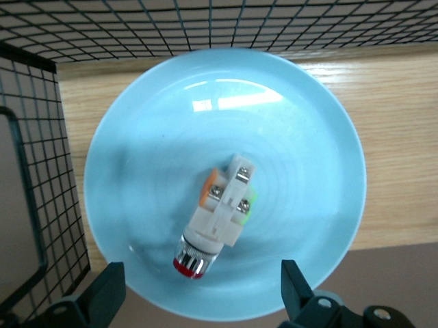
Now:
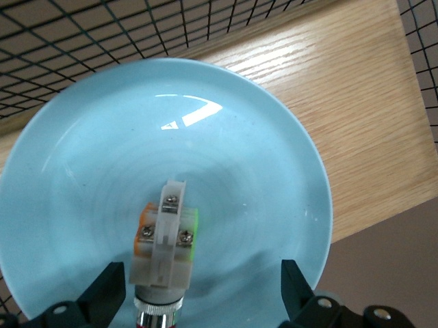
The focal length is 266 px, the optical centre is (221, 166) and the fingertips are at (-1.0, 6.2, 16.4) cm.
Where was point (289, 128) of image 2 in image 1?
[346, 143]
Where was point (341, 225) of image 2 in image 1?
[357, 239]
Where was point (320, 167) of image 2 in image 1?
[362, 183]
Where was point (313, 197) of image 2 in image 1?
[345, 207]
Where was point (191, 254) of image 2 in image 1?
[244, 219]
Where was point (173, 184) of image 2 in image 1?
[244, 159]
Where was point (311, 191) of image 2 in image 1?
[346, 201]
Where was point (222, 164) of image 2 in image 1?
[280, 155]
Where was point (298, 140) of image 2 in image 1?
[351, 155]
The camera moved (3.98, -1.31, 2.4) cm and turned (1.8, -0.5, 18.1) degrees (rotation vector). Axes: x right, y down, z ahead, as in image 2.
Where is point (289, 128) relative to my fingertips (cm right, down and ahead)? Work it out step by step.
Same point in image 1: (346, 143)
Lens distortion: small
With the camera's turn undone = (346, 143) rotated by (-1.8, 0.5, -18.1) degrees = (336, 113)
Shift in x = 336 - 289 = 47 px
Pixels from centre = 336 - 221 = 115 px
Depth = (focal length * move right - pixels from centre * move ahead) / shift = (266 * 3.98 - 115 * 2.4) / 47 = (1058.68 - 276) / 47 = 782.68 / 47 = 16.7 cm
Right of the camera = (x - centre x) * depth / focal length = (289 - 221) * 16.7 / 266 = 4.3 cm
Down from the camera = (y - centre y) * depth / focal length = (128 - 166) * 16.7 / 266 = -2.4 cm
From the fingertips = (right, down, depth) - fingertips = (4.3, -2.4, 16.7) - (-1.0, 6.2, 16.4) = (5.3, -8.6, 0.3) cm
Is that point where the fingertips would close? no
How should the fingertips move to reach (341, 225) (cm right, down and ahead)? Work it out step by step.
Same point in image 1: (357, 239)
Lens distortion: small
With the camera's turn undone = (357, 239) rotated by (-1.8, 0.5, -18.1) degrees = (378, 201)
Shift in x = 378 - 341 = 37 px
Pixels from centre = 378 - 221 = 157 px
Depth = (focal length * move right - pixels from centre * move ahead) / shift = (266 * 3.98 - 157 * 2.4) / 37 = (1058.68 - 376.8) / 37 = 681.88 / 37 = 18.4 cm
Right of the camera = (x - centre x) * depth / focal length = (341 - 221) * 18.4 / 266 = 8.3 cm
Down from the camera = (y - centre y) * depth / focal length = (225 - 166) * 18.4 / 266 = 4.1 cm
From the fingertips = (right, down, depth) - fingertips = (8.3, 4.1, 18.4) - (-1.0, 6.2, 16.4) = (9.3, -2.1, 2.0) cm
Is that point where the fingertips would close? no
